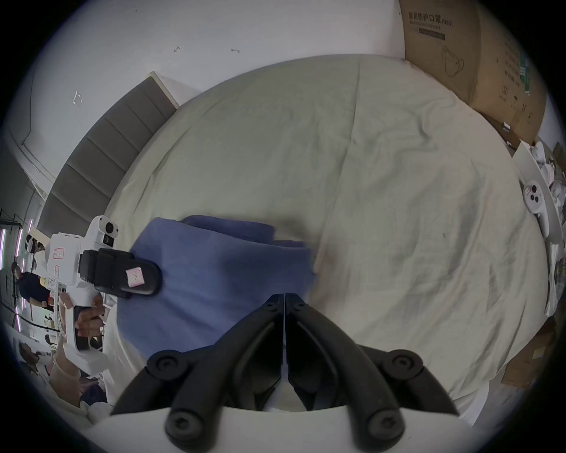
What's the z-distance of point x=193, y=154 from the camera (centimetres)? 32.8 cm
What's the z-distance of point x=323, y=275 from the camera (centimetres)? 15.0 cm
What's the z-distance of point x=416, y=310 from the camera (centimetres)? 10.8 cm
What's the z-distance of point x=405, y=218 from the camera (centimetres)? 14.6 cm
